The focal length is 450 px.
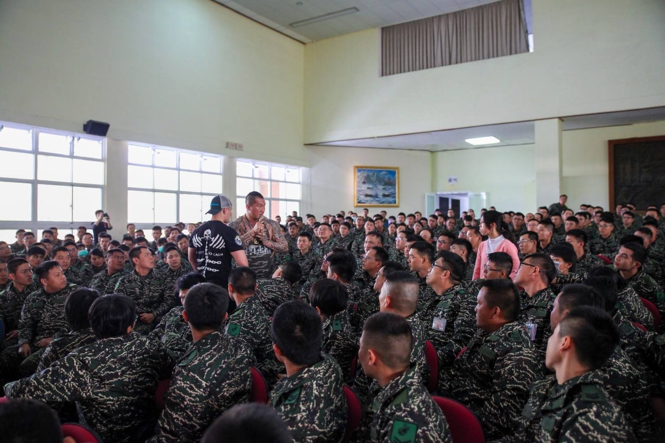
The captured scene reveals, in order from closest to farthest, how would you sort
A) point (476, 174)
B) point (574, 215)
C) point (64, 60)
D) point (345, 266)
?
1. point (345, 266)
2. point (574, 215)
3. point (64, 60)
4. point (476, 174)

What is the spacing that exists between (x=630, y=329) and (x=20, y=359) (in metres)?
4.23

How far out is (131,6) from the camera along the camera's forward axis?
32.1 feet

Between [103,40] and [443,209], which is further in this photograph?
[443,209]

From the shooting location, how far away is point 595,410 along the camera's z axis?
140cm

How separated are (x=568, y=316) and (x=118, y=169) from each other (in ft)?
32.6

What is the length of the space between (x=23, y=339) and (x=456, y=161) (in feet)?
44.7

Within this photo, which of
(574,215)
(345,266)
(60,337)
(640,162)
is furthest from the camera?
(640,162)

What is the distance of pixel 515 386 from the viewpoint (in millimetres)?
1955

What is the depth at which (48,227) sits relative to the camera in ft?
29.1

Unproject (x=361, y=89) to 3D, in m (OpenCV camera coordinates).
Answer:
(0.81, -3.75, 12.91)

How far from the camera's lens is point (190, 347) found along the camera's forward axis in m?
2.10

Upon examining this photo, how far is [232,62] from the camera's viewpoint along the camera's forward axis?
474 inches

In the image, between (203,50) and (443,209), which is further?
(443,209)

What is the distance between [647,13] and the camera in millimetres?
9172

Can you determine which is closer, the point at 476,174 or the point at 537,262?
the point at 537,262

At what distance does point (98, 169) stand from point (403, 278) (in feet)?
29.7

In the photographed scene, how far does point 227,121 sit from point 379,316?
36.1 feet

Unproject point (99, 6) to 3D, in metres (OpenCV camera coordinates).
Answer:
(-4.74, -4.37, 9.23)

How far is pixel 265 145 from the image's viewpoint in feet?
42.2

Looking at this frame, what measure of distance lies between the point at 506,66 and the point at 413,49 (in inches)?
103

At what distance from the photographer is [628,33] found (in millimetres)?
9352

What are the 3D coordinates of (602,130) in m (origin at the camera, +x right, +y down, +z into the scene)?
(7.02, -2.36, 11.80)
